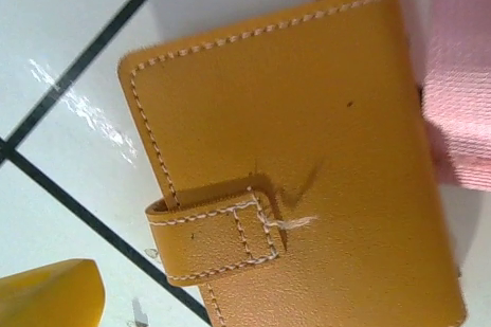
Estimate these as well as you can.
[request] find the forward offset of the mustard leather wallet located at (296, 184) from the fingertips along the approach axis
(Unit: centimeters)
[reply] ~2.5 cm
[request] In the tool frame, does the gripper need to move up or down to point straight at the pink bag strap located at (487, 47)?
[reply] up
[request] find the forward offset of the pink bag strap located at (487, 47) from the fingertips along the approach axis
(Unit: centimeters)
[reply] ~5.3 cm
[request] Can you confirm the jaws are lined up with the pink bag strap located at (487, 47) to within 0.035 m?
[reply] no
